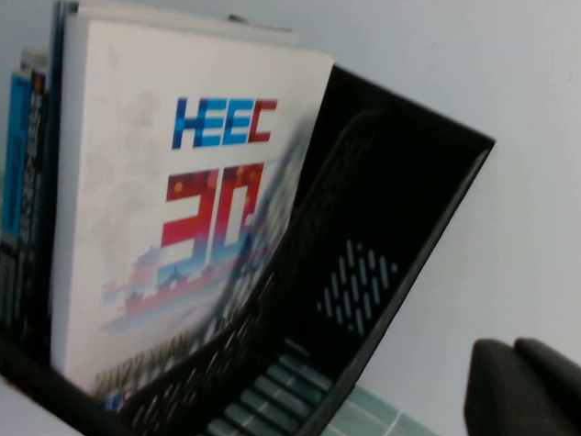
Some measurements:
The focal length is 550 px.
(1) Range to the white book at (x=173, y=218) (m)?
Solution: 0.377 meters
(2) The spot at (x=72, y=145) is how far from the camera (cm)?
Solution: 28.7 centimeters
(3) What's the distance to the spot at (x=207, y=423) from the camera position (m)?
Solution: 0.461 meters
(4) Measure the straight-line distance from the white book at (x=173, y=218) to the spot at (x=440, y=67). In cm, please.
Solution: 25.7 centimeters
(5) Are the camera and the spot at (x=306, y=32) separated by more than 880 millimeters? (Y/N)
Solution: N
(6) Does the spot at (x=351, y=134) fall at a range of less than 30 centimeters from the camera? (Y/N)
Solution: N
